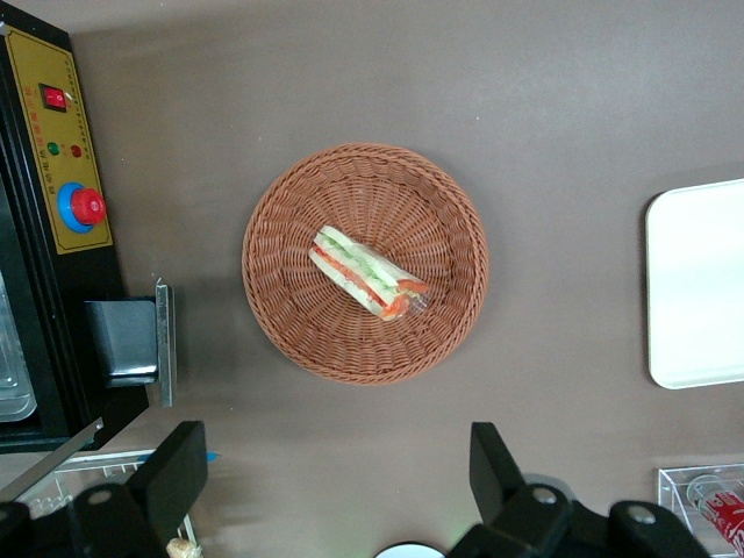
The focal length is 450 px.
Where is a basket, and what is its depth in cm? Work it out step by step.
Pixel: (380, 194)
Edges: (243, 256), (487, 271)
Span in pixels = √((487 − 243)² + (271 − 256)²) = 244 px
Real span ≈ 28.9 cm
Distance = focal length × real span ÷ span in pixels = 450 × 28.9 ÷ 244 = 53.3 cm
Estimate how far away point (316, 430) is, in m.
0.652
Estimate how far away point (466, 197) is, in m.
0.507
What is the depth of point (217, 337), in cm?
62.5
